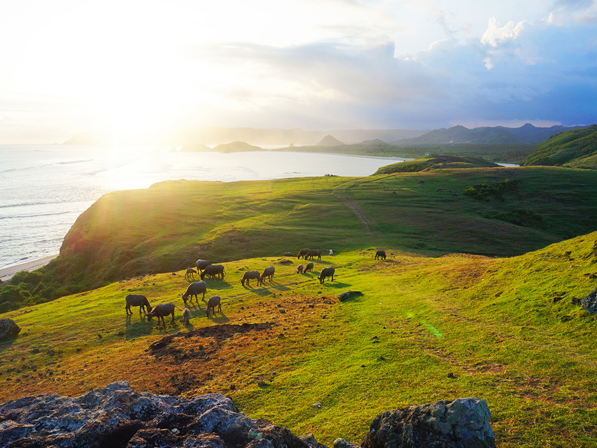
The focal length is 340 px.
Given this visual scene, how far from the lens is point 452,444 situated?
7632 millimetres

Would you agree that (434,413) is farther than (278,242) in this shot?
No

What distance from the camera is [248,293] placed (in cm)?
3114

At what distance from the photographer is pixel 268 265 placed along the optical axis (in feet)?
139

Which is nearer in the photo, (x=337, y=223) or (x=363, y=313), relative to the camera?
(x=363, y=313)

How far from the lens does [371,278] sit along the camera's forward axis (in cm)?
3515

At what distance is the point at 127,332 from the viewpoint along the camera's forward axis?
23.6 metres

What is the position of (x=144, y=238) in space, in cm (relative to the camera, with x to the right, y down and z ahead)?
(-2713, 264, 5864)

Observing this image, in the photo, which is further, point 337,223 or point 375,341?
point 337,223

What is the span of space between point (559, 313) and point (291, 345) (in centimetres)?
1324

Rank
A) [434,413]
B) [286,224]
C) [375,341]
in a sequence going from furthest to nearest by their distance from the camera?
[286,224] > [375,341] > [434,413]

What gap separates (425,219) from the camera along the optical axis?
73425 millimetres

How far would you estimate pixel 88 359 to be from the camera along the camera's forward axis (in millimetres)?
19714

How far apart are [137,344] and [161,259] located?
30605 mm

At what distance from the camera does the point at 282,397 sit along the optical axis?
1410 cm

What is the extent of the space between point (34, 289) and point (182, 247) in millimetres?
21499

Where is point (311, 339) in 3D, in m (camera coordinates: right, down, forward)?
(0.73, 6.74, 19.98)

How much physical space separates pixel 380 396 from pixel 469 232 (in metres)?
59.5

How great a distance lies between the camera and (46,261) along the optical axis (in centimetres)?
6602

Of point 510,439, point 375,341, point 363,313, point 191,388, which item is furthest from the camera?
point 363,313

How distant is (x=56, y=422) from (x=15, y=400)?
253cm

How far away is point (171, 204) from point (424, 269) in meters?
60.4

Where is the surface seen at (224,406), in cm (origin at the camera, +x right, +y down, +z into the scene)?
(-176, 433, 800)
